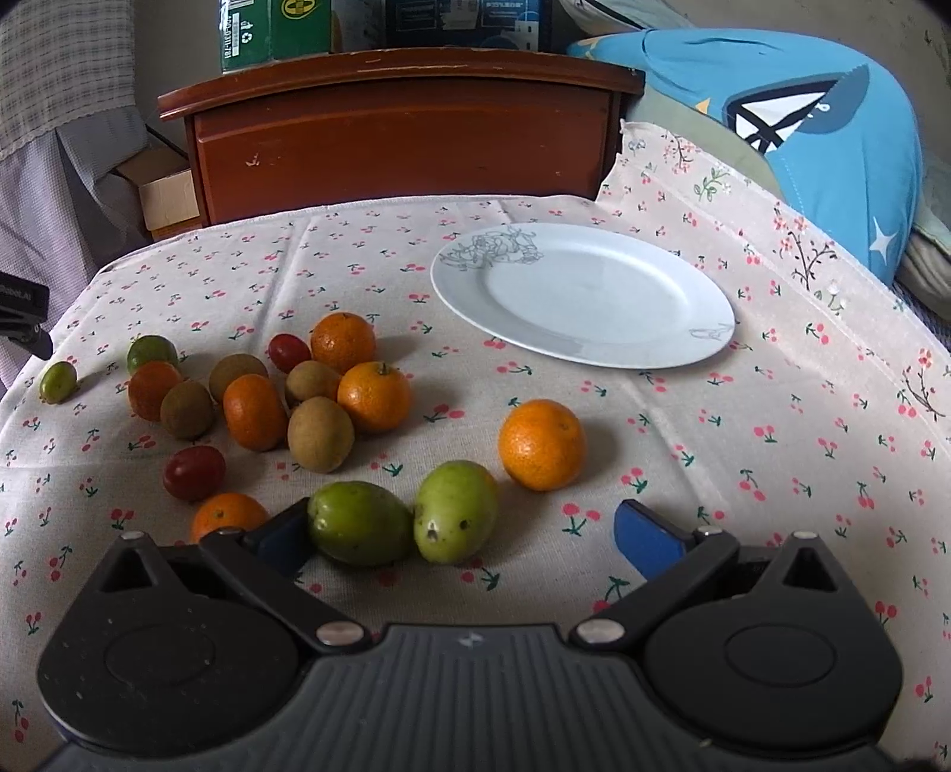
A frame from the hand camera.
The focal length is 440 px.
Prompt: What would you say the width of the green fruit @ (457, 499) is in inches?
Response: Just about 1.1 inches.

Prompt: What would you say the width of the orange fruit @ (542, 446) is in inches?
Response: Just about 1.3 inches.

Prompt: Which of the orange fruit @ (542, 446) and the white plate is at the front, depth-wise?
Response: The orange fruit is in front.

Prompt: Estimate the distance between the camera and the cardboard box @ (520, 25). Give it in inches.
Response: Depth: 17.6 inches.

